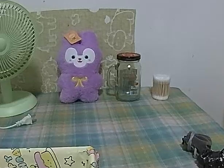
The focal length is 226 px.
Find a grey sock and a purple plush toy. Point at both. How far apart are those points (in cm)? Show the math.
Grey sock: pixel (197, 141), depth ≈ 42.4 cm
Purple plush toy: pixel (78, 70), depth ≈ 65.6 cm
Gap across the image ≈ 32.3 cm
Depth gap = 65.6 - 42.4 = 23.2 cm
Total distance = √(gap across the image² + depth gap²) = √(32.3² + 23.2²) = 39.8 cm
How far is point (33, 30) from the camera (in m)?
0.539
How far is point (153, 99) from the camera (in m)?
0.710
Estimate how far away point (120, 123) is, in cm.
56.4
